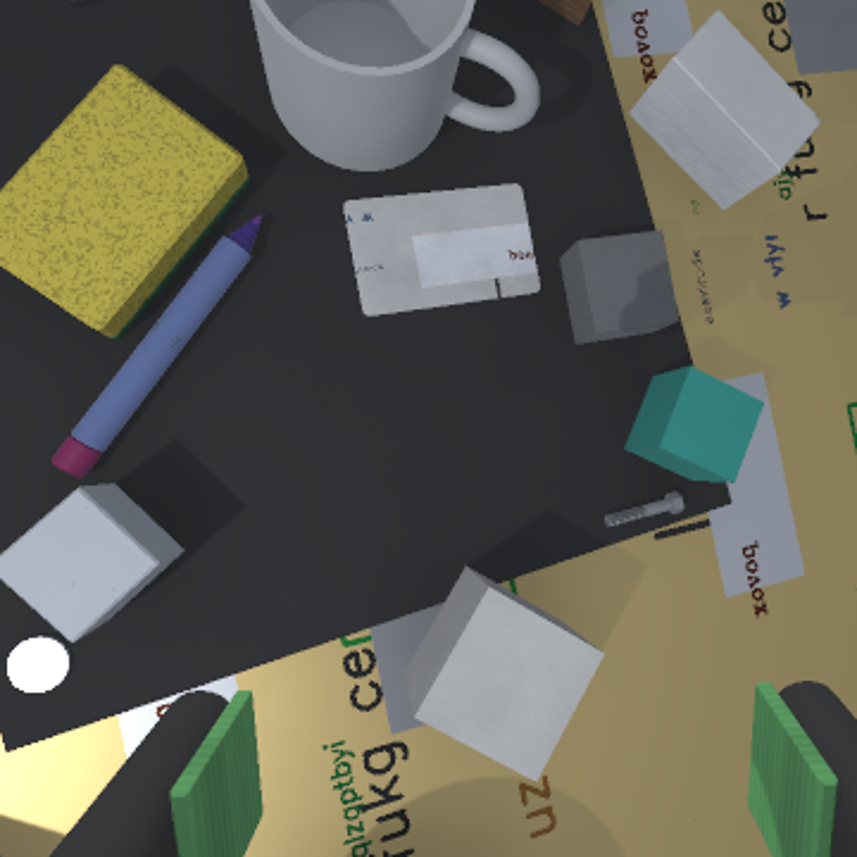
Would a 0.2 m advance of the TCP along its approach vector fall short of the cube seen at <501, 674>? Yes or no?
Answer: No.
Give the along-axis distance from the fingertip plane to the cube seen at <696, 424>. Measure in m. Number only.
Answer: 0.212
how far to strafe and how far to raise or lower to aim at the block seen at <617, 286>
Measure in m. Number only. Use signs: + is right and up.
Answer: 0.053, 0.067
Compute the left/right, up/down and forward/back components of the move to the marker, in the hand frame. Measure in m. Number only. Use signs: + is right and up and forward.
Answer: -0.142, 0.040, 0.198
